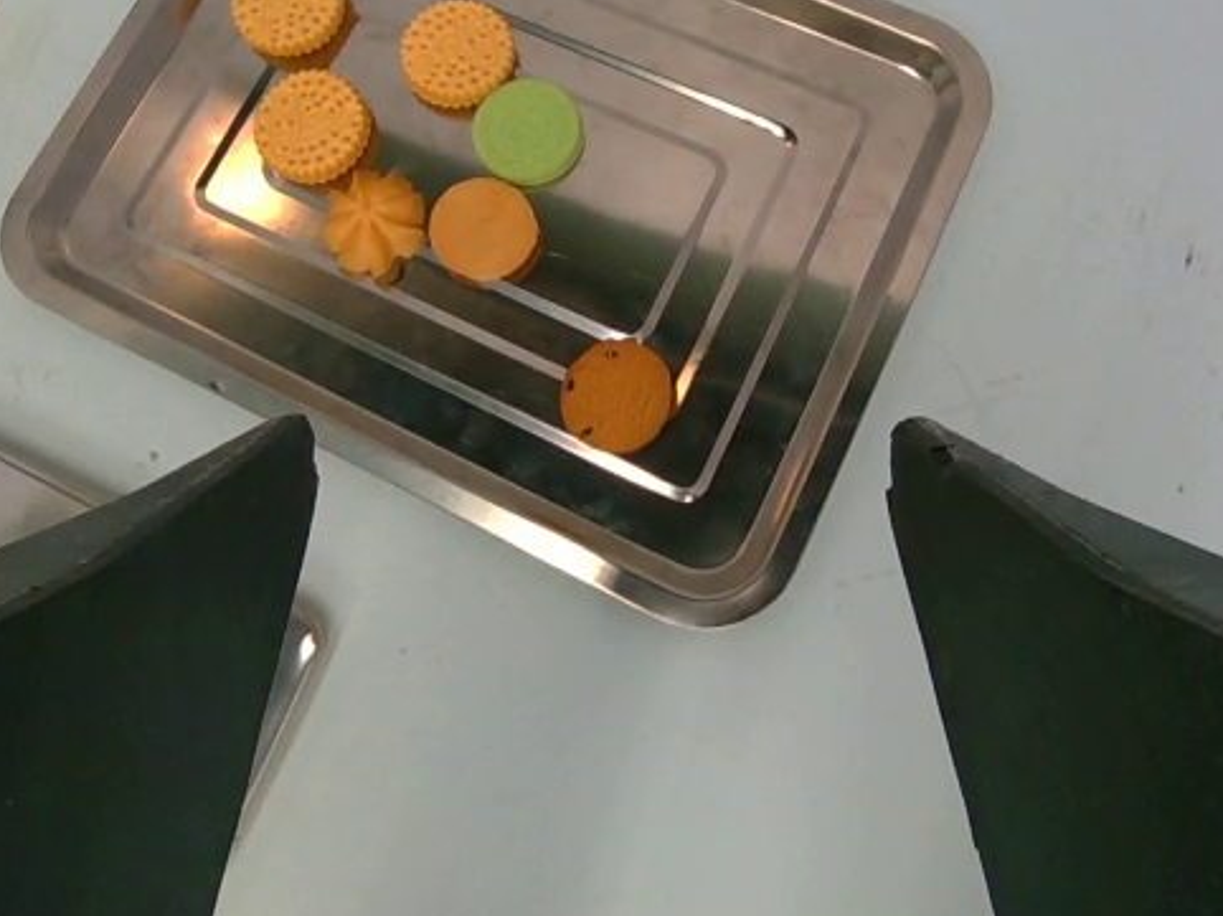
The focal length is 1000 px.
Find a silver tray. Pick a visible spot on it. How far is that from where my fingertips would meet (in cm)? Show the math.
Where the fingertips would meet: at (597, 439), depth ≈ 14.9 cm
Silver tray: at (787, 123), depth ≈ 40.3 cm
Forward = object depth - fingertip depth = 40.3 - 14.9 = 25.4 cm
Right of the fingertips ≈ 7.5 cm
Down from the fingertips ≈ -10.0 cm
Distance = √(forward² + right² + down²) = √(25.4² + 7.5² + (-10.0)²) = 28.3 cm
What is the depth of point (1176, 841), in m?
0.075
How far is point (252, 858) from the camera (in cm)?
34.9
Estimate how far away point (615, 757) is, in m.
0.348
